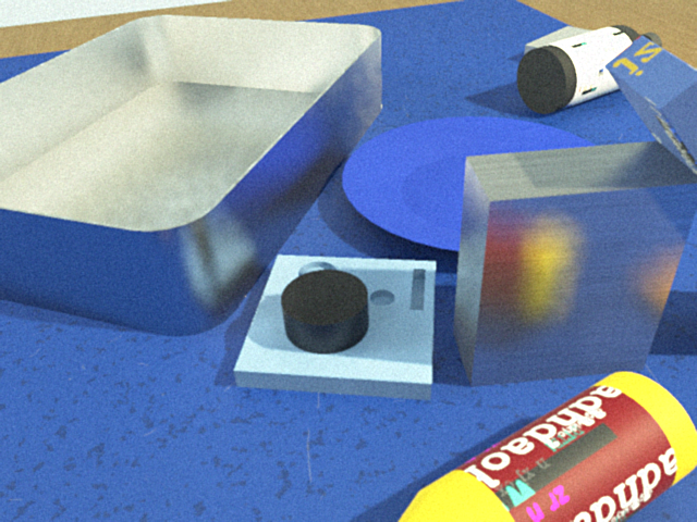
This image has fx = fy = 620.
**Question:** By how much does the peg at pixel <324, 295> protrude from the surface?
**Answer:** approximately 0.9 inches

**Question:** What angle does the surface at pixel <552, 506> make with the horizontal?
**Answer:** approximately 33 degrees

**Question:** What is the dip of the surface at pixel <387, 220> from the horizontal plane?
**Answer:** approximately 20 degrees

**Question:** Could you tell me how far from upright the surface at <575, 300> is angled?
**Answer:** approximately 0 degrees

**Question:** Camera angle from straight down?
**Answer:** approximately 54 degrees

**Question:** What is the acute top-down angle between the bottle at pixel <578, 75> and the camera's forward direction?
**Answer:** approximately 59 degrees

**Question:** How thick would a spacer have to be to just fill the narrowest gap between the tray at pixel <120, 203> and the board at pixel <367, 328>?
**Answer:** approximately 0.4 inches

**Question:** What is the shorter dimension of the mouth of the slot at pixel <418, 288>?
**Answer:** approximately 0.3 inches

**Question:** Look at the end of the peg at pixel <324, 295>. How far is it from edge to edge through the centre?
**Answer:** approximately 1.9 inches

